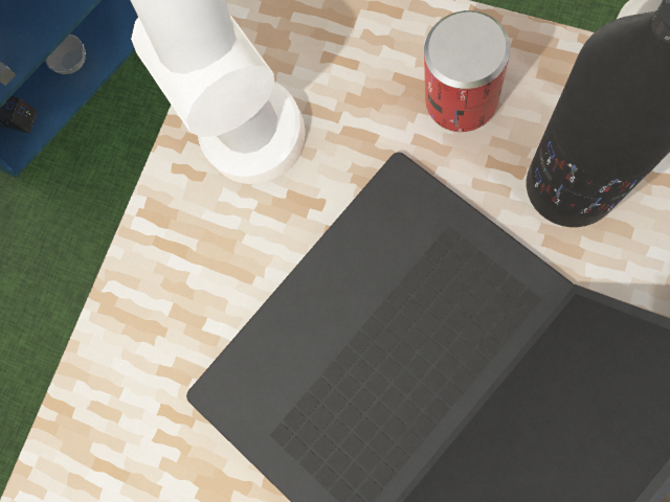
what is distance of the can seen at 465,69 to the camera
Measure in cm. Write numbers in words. Fifty-eight centimetres.
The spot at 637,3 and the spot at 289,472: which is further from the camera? The spot at 289,472.
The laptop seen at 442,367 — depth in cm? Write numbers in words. Sixty-two centimetres.
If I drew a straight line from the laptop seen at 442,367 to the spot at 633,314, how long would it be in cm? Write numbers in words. Seventeen centimetres.
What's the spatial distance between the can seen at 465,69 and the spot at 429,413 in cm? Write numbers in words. Thirty-one centimetres.
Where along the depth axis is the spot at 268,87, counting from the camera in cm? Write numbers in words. Fifty-five centimetres.
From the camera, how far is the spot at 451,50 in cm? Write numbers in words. Fifty-eight centimetres.
